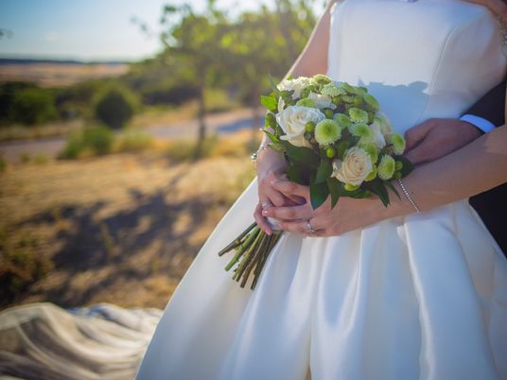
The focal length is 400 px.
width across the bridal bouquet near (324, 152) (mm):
208
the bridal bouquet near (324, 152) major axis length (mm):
302
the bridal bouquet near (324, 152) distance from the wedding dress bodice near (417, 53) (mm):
226
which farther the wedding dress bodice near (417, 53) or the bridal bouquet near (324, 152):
wedding dress bodice
